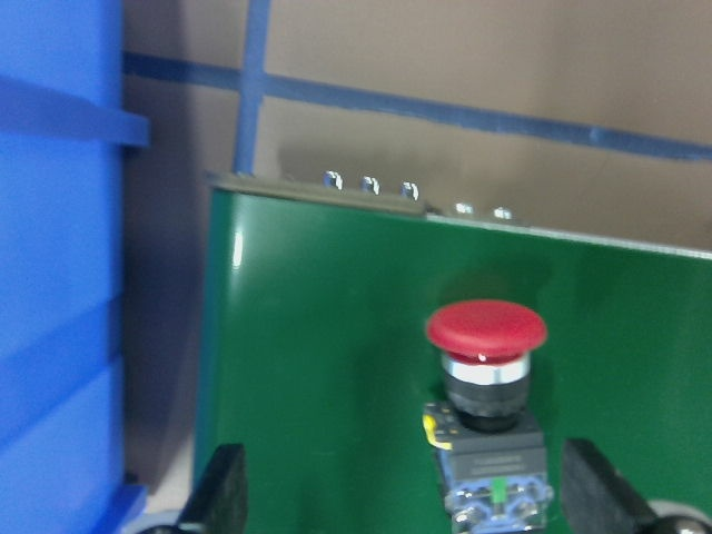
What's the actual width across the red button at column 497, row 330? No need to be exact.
2cm.

